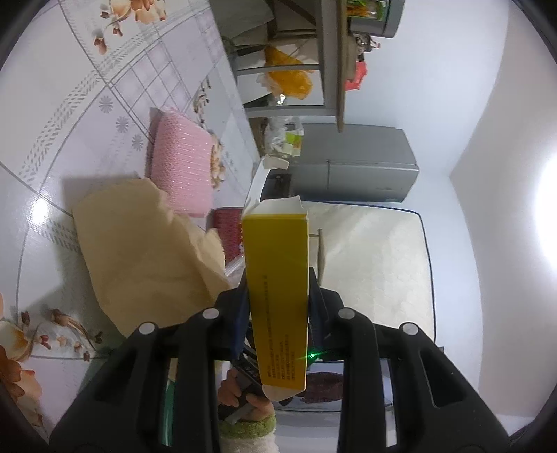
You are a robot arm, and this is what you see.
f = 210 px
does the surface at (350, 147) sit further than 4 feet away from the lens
Yep
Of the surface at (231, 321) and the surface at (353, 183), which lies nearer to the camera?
surface at (231, 321)
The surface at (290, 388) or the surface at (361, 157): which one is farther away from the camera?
surface at (361, 157)
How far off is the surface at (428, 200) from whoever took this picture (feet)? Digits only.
7.3
